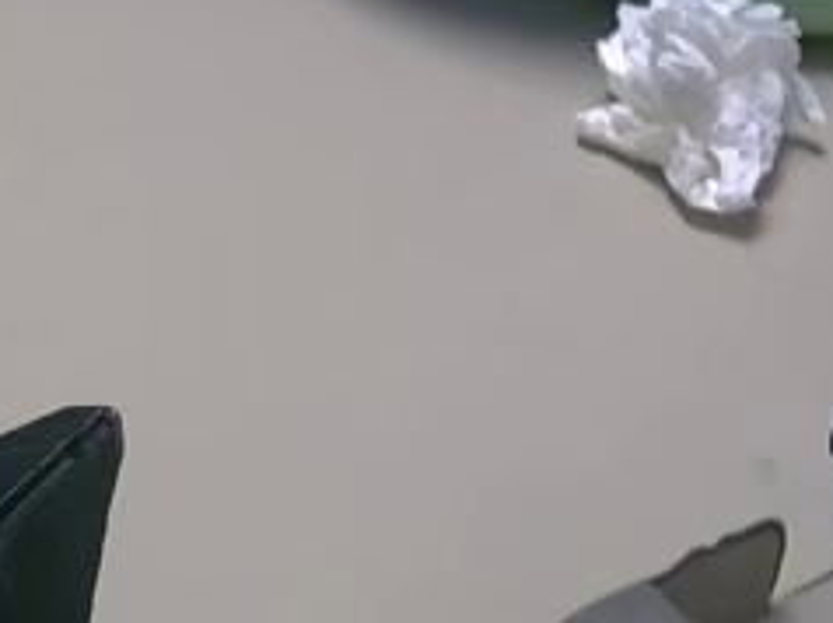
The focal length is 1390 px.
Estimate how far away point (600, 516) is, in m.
0.255
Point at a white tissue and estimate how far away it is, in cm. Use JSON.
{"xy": [698, 64], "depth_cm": 32.4}
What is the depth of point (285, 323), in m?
0.289
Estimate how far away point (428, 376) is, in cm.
28.0
